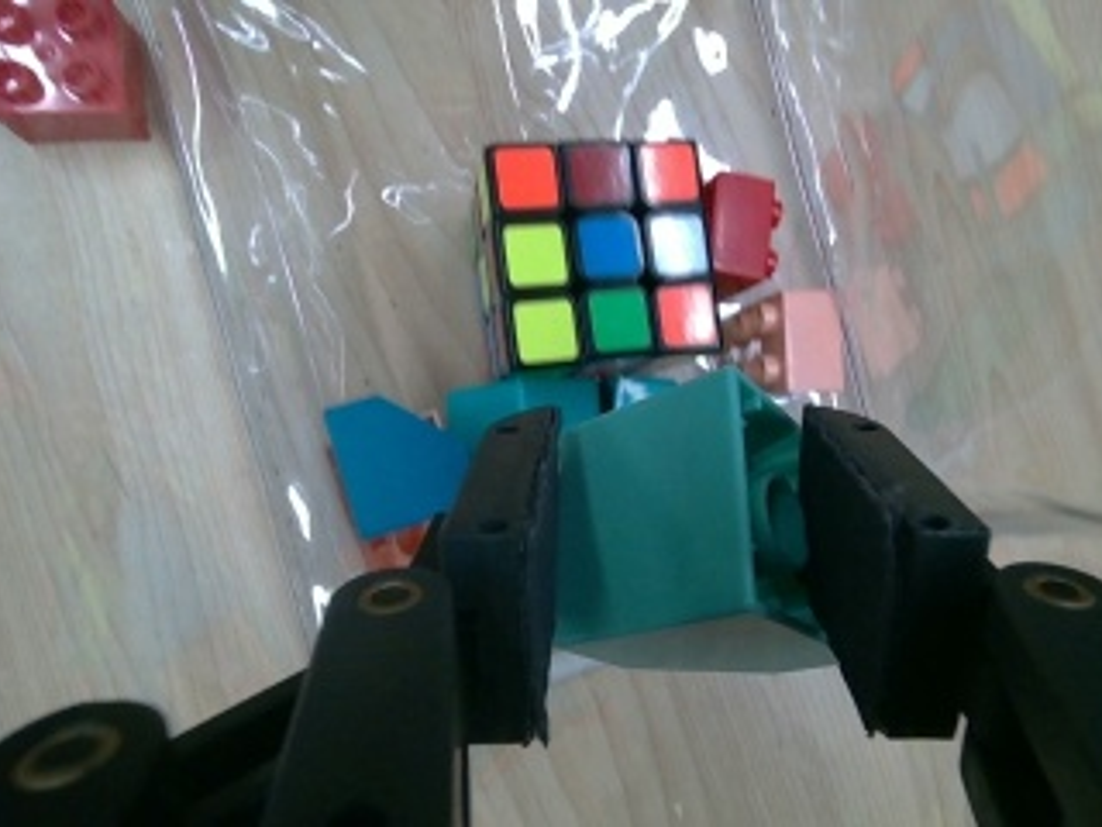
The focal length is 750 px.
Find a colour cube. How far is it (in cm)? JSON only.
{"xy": [594, 260], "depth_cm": 18.4}
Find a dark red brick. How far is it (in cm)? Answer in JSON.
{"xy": [749, 232], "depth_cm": 22.2}
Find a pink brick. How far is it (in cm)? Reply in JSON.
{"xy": [804, 339], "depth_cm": 22.9}
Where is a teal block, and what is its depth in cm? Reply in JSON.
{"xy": [666, 518], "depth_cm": 9.3}
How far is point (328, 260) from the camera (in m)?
0.22
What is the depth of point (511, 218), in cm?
17.9
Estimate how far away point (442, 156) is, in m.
0.23
